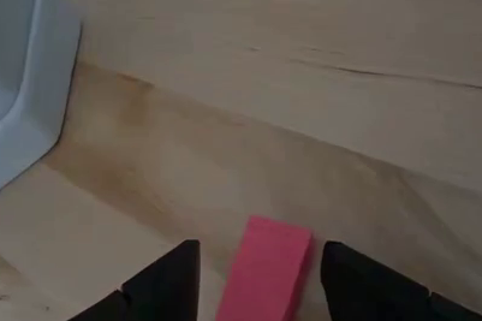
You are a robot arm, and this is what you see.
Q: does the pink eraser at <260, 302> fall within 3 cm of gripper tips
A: yes
